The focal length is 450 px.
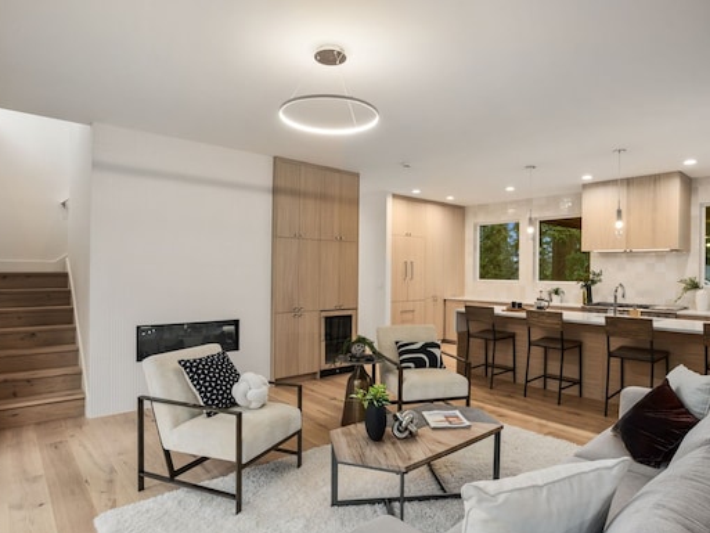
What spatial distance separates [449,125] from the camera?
390 centimetres

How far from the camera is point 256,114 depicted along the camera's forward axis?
3.81 metres

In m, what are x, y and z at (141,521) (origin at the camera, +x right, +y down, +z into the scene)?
(-1.12, 1.34, 2.43)

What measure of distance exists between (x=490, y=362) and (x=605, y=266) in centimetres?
245

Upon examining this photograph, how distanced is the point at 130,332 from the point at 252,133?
2.18 metres

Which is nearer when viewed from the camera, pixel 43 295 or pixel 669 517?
pixel 669 517

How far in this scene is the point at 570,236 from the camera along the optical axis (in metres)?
6.98

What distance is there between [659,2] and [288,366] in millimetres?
4604

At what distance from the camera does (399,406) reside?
363 cm

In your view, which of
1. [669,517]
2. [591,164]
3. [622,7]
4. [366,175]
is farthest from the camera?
[366,175]

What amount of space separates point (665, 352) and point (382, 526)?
388 centimetres

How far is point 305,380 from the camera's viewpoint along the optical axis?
5480 mm

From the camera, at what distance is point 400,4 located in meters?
2.17

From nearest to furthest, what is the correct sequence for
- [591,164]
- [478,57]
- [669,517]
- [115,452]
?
[669,517], [478,57], [115,452], [591,164]

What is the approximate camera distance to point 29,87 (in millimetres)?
3387

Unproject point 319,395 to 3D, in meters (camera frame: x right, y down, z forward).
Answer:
(-0.38, 1.38, 4.84)

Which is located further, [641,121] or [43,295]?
[43,295]

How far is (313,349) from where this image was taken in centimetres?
551

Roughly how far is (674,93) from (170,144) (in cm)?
428

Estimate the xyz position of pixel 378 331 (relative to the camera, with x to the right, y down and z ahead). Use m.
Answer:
(0.23, 0.62, 4.32)

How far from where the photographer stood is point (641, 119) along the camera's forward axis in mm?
3575

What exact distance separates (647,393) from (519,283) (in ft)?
17.0

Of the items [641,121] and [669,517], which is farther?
[641,121]
